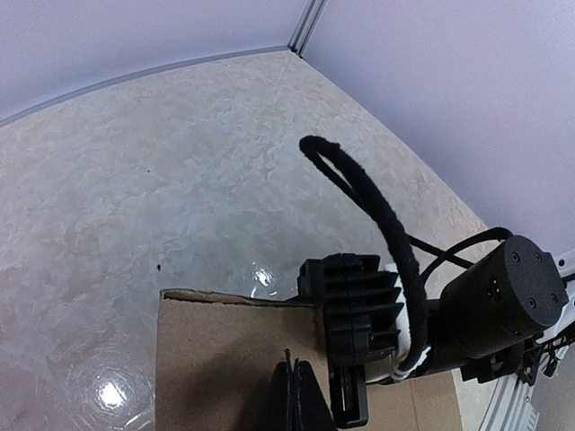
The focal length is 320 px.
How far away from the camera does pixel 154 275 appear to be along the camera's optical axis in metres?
0.280

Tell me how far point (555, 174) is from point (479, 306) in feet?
1.766

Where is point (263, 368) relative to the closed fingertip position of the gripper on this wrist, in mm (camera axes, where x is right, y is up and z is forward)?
(-10, -3, 8)

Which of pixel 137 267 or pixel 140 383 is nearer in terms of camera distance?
pixel 140 383

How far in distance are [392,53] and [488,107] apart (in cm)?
22.9

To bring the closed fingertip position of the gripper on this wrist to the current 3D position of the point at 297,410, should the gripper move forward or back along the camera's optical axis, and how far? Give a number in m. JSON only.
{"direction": "back", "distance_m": 0.029}

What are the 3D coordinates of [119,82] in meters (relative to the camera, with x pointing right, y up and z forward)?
(-0.266, 0.211, 0.420)

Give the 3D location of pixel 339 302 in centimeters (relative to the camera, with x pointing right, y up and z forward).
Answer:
(1.6, -2.8, 9.9)

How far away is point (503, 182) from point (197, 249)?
591 mm

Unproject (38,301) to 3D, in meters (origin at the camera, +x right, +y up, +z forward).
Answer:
(-0.227, -0.077, 0.218)

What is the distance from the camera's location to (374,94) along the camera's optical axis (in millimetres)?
665

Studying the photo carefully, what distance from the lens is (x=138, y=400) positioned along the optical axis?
0.211 metres

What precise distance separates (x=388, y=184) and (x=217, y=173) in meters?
0.269

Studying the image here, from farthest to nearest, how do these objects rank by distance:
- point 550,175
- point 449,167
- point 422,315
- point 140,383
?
1. point 449,167
2. point 550,175
3. point 140,383
4. point 422,315

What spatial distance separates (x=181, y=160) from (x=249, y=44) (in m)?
0.391

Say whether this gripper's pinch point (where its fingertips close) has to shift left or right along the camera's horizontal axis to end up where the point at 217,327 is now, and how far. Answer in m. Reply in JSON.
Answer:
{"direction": "left", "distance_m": 0.026}

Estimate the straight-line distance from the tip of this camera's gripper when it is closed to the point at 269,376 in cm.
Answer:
1.2

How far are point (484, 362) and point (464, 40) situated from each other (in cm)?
56.0

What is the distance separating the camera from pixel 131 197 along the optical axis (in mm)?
316

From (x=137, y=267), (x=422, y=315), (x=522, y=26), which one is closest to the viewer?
(x=422, y=315)

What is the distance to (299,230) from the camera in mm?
372

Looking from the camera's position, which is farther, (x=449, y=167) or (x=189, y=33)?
(x=449, y=167)

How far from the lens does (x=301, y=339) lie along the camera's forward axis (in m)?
0.110

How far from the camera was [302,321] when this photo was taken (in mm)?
113

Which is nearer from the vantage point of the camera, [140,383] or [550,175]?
[140,383]

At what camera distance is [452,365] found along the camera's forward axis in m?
0.181

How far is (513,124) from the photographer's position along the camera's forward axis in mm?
482
